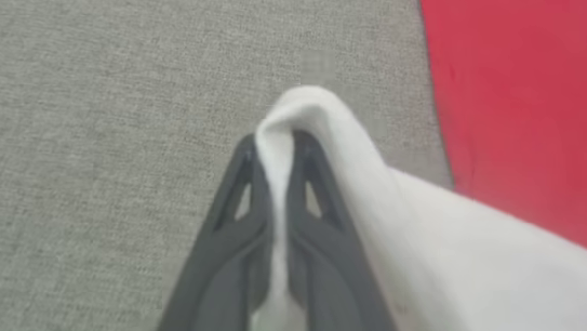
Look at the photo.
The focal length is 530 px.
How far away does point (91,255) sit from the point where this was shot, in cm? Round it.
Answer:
16 cm.
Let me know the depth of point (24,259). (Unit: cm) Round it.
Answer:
15 cm.
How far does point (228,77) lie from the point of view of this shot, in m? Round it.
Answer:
0.21 m.
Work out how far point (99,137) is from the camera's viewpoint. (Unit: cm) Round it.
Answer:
18 cm.
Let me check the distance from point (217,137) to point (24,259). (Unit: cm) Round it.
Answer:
7 cm.
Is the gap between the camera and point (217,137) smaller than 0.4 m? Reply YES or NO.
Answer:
YES.
